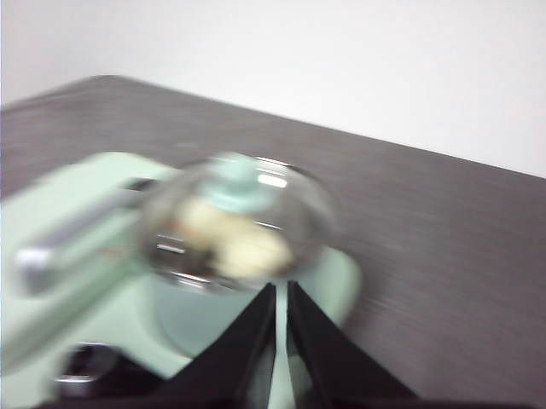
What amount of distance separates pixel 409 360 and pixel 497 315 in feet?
0.387

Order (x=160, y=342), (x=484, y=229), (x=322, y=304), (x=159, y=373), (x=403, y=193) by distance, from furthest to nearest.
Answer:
(x=403, y=193)
(x=484, y=229)
(x=322, y=304)
(x=160, y=342)
(x=159, y=373)

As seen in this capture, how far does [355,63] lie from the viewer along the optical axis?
0.679m

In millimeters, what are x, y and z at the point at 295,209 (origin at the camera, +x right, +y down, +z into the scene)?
(14, 5, 336)

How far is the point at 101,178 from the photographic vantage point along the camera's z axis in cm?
43.0

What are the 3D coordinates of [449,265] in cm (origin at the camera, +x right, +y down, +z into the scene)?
(20.2, 7.4, 46.0)

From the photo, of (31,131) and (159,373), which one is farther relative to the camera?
(31,131)

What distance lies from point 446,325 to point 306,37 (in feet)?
1.770

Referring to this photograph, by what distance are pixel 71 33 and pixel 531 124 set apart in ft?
3.536

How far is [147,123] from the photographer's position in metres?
0.750

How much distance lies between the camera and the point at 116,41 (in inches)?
37.17

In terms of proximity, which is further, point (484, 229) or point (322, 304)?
point (484, 229)

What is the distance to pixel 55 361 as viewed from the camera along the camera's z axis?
285 millimetres

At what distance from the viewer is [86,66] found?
3.456ft

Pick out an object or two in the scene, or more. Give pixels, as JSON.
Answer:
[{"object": "glass lid", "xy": [243, 217]}]

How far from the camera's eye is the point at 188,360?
0.292 meters

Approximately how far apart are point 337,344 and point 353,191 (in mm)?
514

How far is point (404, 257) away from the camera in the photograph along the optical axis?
0.470 meters
